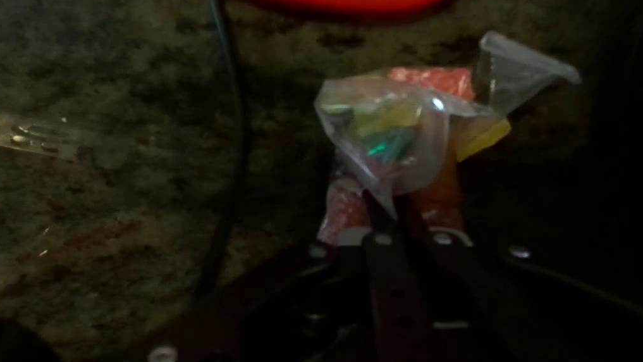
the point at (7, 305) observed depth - 20.5 centimeters
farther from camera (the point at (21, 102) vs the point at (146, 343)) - the point at (21, 102)
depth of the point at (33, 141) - 18.0 centimeters
